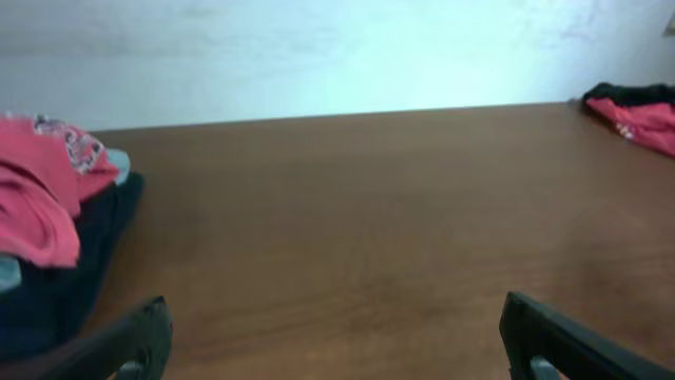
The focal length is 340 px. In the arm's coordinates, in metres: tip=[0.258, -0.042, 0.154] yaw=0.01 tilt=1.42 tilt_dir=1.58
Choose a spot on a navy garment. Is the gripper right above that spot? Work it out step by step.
Navy garment: at (45, 307)
Where the gripper would land: below the picture
Gap right in the picture ~ -0.204 m
Gap up in the picture ~ 0.090 m
Picture right, in the arm's axes = (cos(yaw), sin(yaw)) = (cos(0.01), sin(0.01)) = (1.000, 0.010)
Picture up, in the arm's axes = (-sin(yaw), cos(yaw)) = (-0.010, 1.000)
Move = gap right * picture right + gap up * picture up = -0.204 * (1.000, 0.010) + 0.090 * (-0.010, 1.000) = (-0.205, 0.088) m
Target = tip + move = (0.258, -0.042) + (-0.205, 0.088) = (0.053, 0.046) m
Length of the move = sqrt((-0.205)**2 + 0.088**2) = 0.223 m
Lined up (within 0.02 m)? 0.223 >= 0.02, so no
